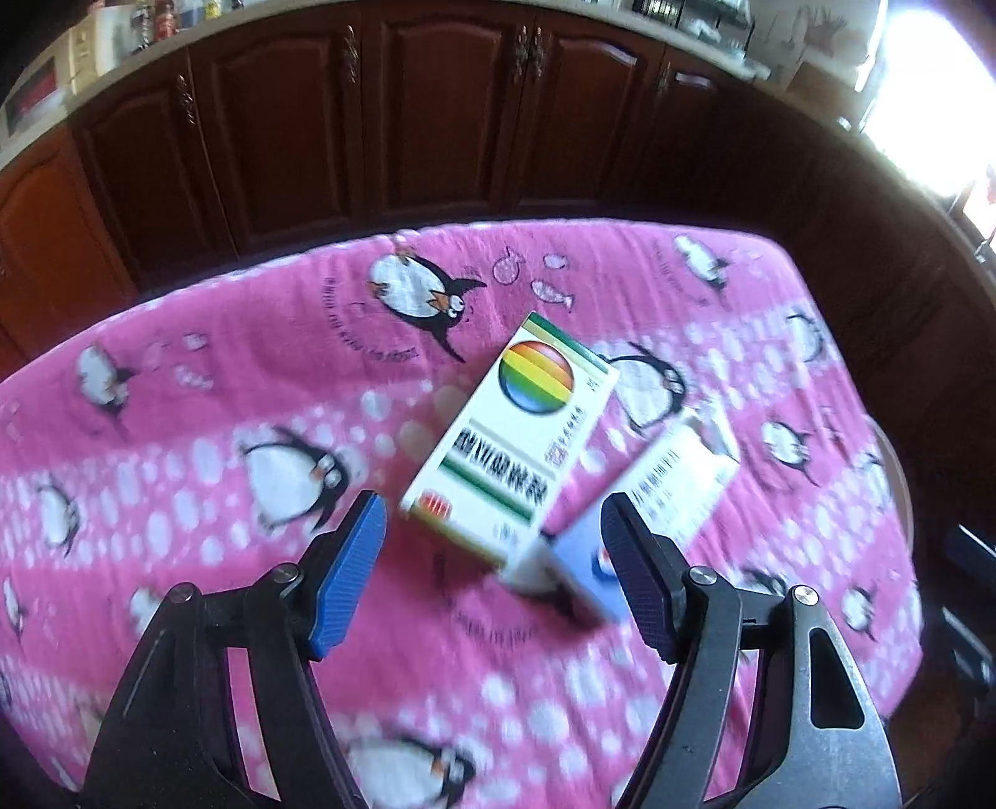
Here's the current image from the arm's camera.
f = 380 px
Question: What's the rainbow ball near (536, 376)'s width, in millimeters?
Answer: About 33 millimeters, judging by the image.

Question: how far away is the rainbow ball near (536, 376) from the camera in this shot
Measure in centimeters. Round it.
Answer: Estimated at 16 centimeters.

